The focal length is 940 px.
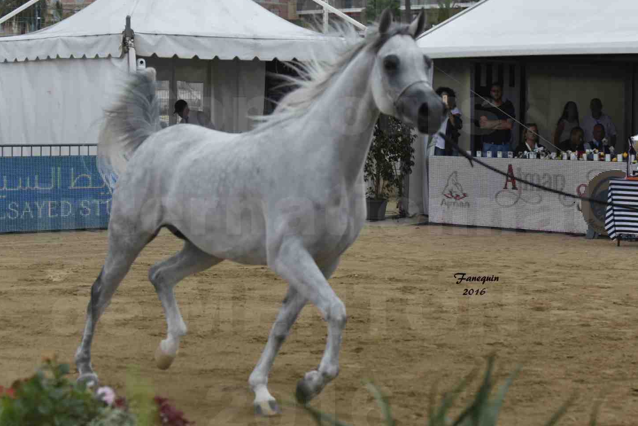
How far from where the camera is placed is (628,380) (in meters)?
5.79

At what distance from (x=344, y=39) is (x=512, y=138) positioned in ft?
36.8

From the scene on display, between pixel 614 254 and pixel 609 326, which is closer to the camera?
pixel 609 326

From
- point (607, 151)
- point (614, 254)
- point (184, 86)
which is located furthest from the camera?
point (184, 86)

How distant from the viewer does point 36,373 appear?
3.33 meters

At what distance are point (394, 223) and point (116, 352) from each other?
9.09 meters

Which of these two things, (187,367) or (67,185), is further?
(67,185)

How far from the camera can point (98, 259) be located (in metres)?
11.0

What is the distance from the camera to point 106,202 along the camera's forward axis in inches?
551

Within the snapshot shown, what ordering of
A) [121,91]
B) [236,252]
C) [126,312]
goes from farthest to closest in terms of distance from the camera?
[126,312], [121,91], [236,252]

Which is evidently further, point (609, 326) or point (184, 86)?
point (184, 86)

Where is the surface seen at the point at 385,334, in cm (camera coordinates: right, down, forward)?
(51, 93, 722)

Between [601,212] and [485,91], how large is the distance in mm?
3450

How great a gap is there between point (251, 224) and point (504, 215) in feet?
31.5

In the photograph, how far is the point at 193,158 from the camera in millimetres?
5512

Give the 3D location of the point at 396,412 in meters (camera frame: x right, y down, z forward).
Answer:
(0.41, 1.05, 4.99)

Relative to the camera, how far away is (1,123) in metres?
16.2

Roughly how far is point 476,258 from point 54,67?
775cm

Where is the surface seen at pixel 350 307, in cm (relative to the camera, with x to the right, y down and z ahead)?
(28, 83, 830)

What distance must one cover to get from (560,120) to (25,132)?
887 cm

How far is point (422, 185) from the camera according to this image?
51.5 ft

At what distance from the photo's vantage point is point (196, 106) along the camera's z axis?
1767cm

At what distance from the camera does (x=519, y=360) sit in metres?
6.32
